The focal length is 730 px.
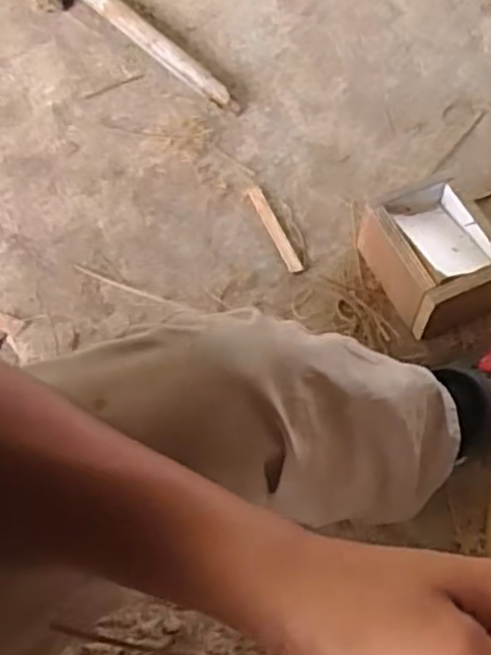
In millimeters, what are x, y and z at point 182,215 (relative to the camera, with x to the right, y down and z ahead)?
(-82, -154, 978)

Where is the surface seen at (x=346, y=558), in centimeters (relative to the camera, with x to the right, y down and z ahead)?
(3.9, 8.6, 27.8)

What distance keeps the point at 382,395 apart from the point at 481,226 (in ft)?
1.276

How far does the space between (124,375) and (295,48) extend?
2.801 ft

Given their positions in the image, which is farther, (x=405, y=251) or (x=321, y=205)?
(x=321, y=205)

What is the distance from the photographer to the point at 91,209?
3.220 feet

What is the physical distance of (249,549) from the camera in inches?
11.22

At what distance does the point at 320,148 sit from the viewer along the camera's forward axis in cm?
102.3

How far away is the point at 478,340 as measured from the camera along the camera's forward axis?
88.2 centimetres

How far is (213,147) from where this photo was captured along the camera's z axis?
1.026 metres

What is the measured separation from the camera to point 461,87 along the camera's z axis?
3.507 ft

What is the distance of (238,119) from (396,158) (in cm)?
23.6

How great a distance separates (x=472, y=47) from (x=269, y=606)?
3.465 ft

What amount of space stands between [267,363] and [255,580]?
143mm

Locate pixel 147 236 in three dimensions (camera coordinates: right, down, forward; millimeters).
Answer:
(-126, -125, 968)

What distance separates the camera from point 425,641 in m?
0.245

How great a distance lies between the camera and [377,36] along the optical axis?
111.3 centimetres

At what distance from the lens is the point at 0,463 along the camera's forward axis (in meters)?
0.355

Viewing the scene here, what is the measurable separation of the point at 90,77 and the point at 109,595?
838mm
